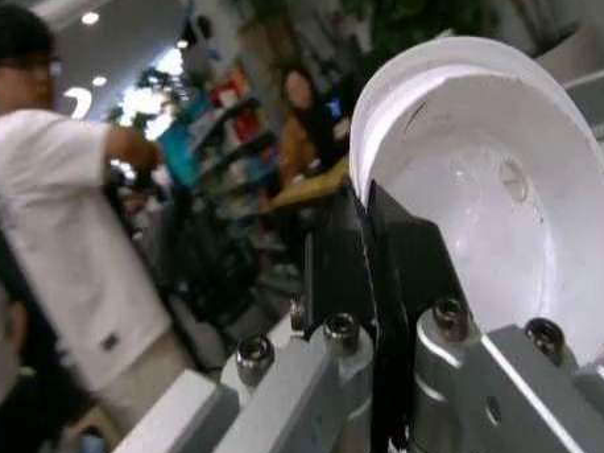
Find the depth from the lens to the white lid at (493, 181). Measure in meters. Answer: 0.16 m
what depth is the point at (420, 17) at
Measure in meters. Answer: 2.75 m
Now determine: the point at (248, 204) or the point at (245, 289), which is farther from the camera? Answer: The point at (248, 204)
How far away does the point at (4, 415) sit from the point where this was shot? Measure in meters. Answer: 1.47 m
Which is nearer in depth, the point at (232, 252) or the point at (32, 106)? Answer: The point at (32, 106)
